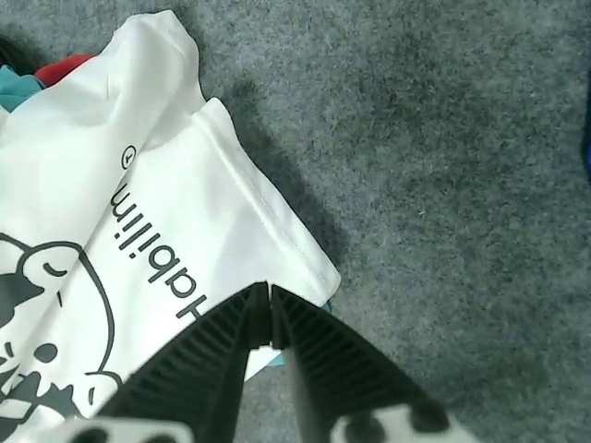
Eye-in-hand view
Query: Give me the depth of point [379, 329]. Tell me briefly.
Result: Roughly 25.7 centimeters.
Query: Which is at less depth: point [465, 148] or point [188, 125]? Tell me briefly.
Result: Point [188, 125], it seems.
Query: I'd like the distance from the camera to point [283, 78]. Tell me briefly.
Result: 24.9 centimeters.
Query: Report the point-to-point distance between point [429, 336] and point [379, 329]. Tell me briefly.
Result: ~3.0 centimeters
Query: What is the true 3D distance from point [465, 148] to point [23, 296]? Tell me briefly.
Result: About 23.7 centimeters.
